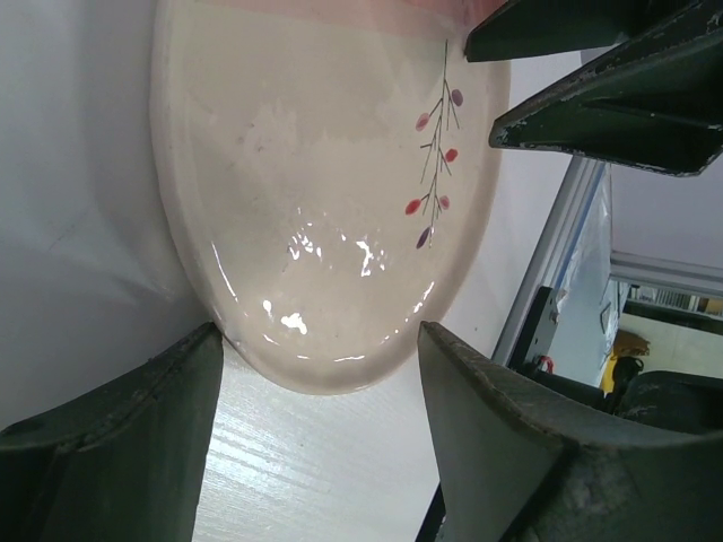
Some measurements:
Less than 36 cm from the camera: is that where the plate at x=329, y=192 is?
a: Yes
b: No
Answer:
a
is the point at x=164, y=253 nearer to camera compared to the point at x=293, y=376
a: Yes
b: No
Answer:
a
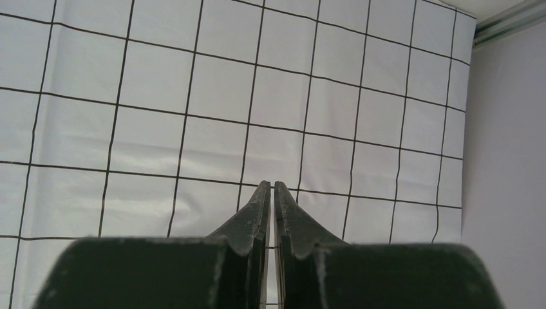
Less than 20 cm from the camera: is that where the point at x=336, y=166 is?
a: Yes
b: No
Answer:
b
is the point at x=26, y=273 nearer to camera compared to the point at x=452, y=282
a: Yes
b: No
Answer:
b
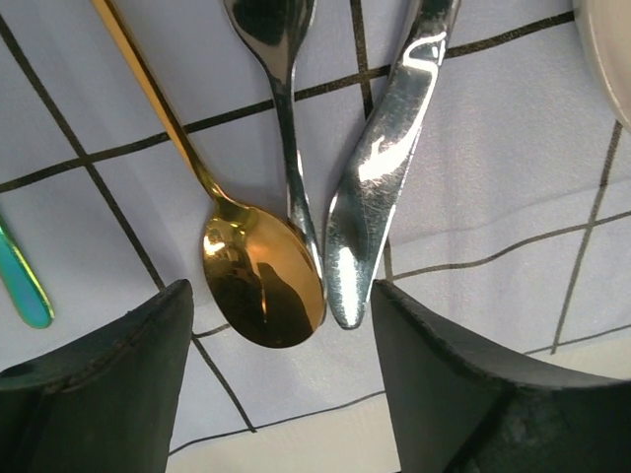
Less than 20 cm from the camera: is that where the silver fork at x=288, y=148 is?
a: Yes
b: No
Answer:
a
is the silver knife at x=374, y=168 nearer to camera compared to the point at x=350, y=322
a: Yes
b: No
Answer:
a
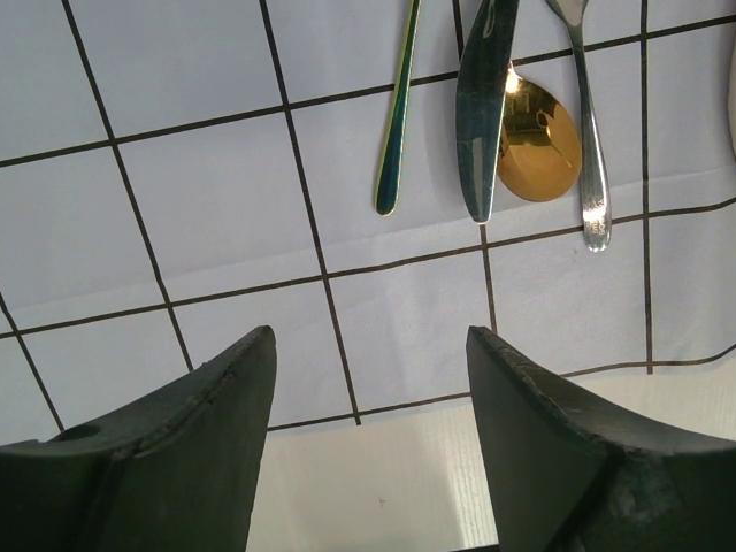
Less than 12 cm from the camera: is that where the knife at x=484, y=115 is?
a: Yes
b: No
Answer:
b
is the cloth at x=220, y=207 nearer to camera compared to the point at x=531, y=491
a: Yes
b: No
Answer:
b
